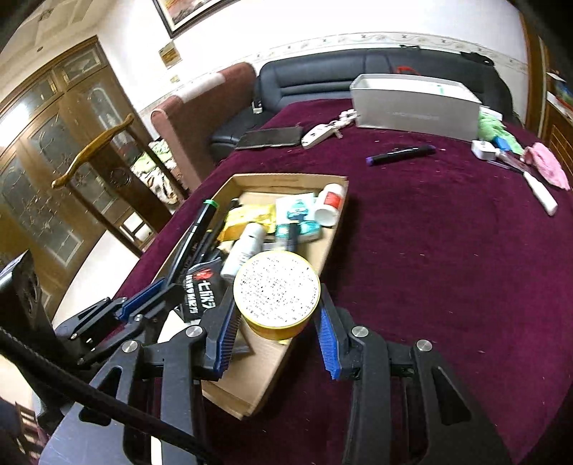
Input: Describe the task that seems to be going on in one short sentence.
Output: The gripper seems to be holding a round, speckled white item over an open box of assorted things, either picking it up or putting it in.
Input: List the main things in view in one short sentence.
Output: There is a gripper, a round speckled white item, an open box of assorted packets and bottles, a pale grey box, a pink cloth, a dark sofa and a wooden chair.
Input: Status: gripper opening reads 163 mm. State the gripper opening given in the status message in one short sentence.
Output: The gripper opening is 163 mm.
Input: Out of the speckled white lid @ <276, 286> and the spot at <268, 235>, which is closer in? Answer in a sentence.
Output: Weighing the speckled white lid @ <276, 286> against the spot at <268, 235> for camera distance, the nearer is the speckled white lid @ <276, 286>.
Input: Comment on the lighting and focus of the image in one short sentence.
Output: The room is brightly lit and most of the scene looks reasonably sharp.
